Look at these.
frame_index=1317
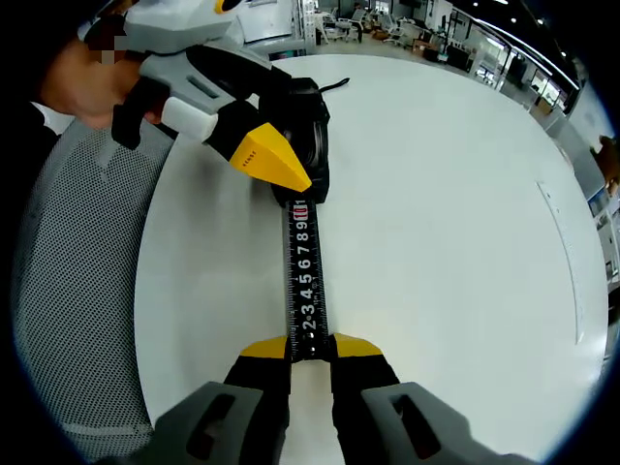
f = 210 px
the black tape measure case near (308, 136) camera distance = 11.9 cm
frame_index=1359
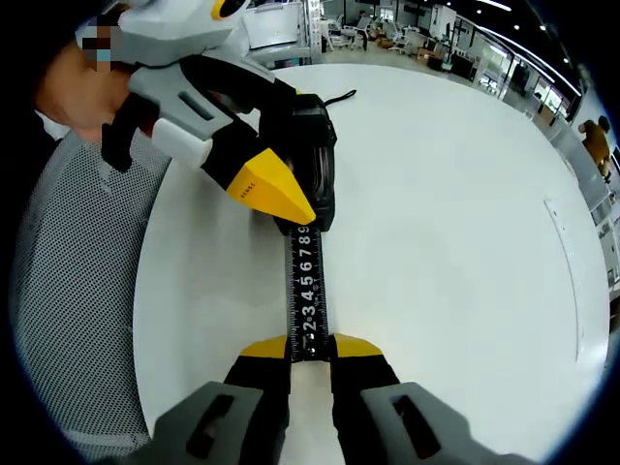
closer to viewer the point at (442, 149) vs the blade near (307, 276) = the blade near (307, 276)
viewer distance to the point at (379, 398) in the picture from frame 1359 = 5.1 cm
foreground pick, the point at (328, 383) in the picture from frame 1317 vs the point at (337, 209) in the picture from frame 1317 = the point at (328, 383) in the picture from frame 1317
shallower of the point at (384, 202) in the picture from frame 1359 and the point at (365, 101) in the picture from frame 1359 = the point at (384, 202) in the picture from frame 1359
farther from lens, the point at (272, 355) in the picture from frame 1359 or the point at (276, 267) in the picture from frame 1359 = the point at (276, 267) in the picture from frame 1359
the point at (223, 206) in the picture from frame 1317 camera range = 17.1 cm
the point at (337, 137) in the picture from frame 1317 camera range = 19.9 cm
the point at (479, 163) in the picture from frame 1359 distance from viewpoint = 19.3 cm
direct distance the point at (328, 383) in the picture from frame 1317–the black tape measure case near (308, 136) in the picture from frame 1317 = 16.2 cm
